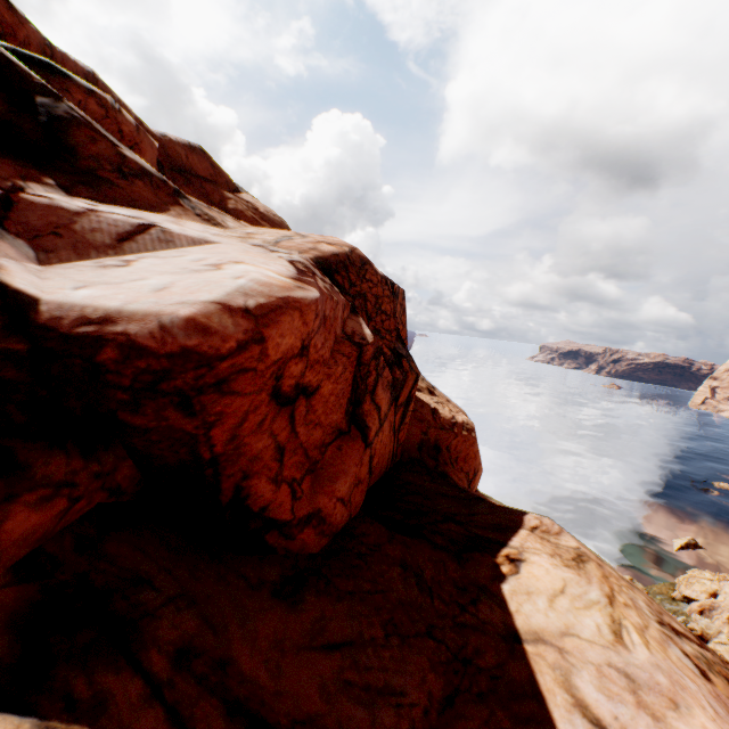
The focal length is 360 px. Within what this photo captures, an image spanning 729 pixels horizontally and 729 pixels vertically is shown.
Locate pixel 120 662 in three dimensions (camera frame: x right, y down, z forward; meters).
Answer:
(-2.92, 3.57, 4.36)

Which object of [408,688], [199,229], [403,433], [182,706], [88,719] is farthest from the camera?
[403,433]

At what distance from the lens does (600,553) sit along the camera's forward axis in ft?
120

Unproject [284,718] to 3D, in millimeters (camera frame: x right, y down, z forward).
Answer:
(-1059, 4666, 4809)

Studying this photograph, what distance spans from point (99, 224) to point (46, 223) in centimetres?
96

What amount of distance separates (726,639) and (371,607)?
30707 mm

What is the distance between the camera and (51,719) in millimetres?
3572

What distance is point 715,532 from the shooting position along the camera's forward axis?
42.8 metres

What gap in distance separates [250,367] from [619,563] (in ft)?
144

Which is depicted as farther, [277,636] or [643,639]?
[643,639]

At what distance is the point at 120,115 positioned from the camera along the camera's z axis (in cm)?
1488

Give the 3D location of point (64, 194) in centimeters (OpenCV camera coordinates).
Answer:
(-743, -422, 902)

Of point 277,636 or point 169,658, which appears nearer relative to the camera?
point 169,658

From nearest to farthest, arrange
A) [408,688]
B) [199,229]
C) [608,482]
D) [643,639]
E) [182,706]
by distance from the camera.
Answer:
[182,706] → [408,688] → [643,639] → [199,229] → [608,482]

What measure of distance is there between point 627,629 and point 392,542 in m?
4.80

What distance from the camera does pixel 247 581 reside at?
6.59 metres

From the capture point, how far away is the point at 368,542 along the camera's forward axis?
8648 millimetres

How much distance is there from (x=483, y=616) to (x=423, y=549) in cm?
190

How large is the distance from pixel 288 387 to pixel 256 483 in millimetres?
1898

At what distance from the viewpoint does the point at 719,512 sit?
48156 mm

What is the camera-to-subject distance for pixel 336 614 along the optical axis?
21.4 feet

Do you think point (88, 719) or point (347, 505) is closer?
point (88, 719)

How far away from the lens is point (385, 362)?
38.6 feet
